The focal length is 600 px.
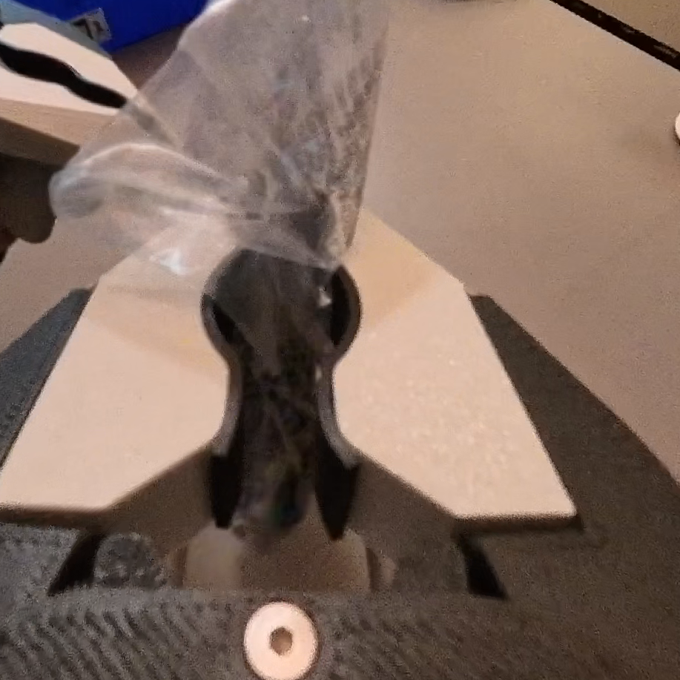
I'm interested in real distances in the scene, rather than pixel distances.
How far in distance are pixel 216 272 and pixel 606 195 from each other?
0.343 metres

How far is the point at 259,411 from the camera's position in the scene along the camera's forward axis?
0.115 metres

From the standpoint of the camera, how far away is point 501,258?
35.3 centimetres

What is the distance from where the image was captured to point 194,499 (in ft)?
0.241

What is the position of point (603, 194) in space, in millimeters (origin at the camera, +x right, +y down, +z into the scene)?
(160, -93, 373)

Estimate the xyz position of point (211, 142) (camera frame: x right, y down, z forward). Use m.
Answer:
(-0.019, -0.029, 0.082)

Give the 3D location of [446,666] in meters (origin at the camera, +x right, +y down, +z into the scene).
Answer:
(0.008, 0.025, 0.055)

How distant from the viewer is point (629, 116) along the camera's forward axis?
1.329 feet

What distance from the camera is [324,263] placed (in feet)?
0.318

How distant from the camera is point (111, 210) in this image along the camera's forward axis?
8.6cm

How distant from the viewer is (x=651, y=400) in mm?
312

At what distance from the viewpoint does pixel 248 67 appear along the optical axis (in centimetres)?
7.9

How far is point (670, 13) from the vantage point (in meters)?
0.460
